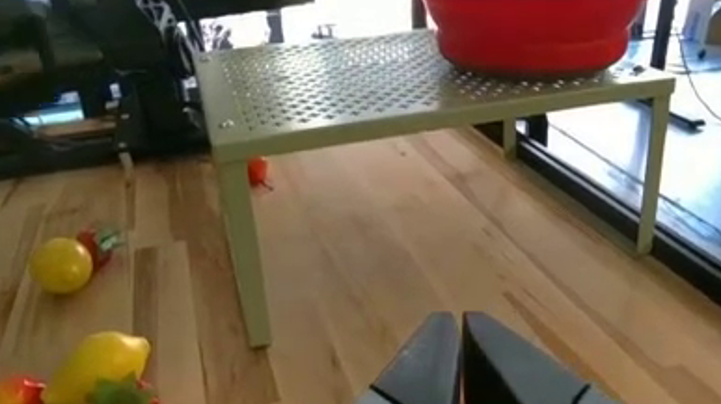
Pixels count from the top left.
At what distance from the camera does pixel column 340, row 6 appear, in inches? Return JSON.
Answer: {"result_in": 142}
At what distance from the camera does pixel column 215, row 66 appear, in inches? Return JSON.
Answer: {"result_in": 20}
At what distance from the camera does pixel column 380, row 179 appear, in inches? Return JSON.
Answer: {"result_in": 26}
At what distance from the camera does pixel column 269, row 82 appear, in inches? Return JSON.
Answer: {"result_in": 18}
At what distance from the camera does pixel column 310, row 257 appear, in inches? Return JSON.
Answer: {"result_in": 20}
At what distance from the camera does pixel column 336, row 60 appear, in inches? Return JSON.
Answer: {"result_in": 20}
